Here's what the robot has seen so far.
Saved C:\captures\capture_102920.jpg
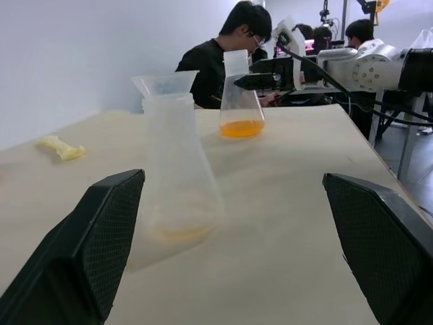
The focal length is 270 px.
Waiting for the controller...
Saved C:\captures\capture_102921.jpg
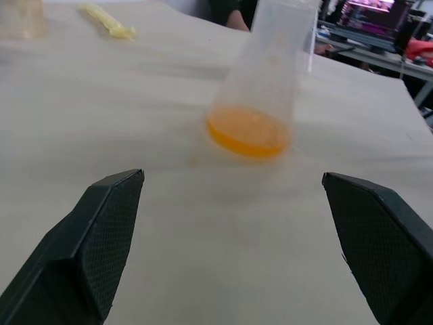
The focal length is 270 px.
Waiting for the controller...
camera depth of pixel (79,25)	48.9 centimetres
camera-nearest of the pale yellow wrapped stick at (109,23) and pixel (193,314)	Pixel (193,314)
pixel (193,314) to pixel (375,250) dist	6.8 centimetres
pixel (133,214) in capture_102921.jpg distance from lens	9.1 centimetres
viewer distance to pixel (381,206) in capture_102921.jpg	6.9 centimetres
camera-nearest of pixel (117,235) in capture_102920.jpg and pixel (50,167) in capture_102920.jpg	Pixel (117,235) in capture_102920.jpg
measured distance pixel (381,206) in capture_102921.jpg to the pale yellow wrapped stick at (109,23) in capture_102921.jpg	56.5 centimetres
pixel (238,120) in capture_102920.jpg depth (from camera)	49.3 centimetres
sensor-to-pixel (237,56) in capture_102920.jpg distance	43.1 centimetres
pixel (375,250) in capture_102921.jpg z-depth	7.0 centimetres
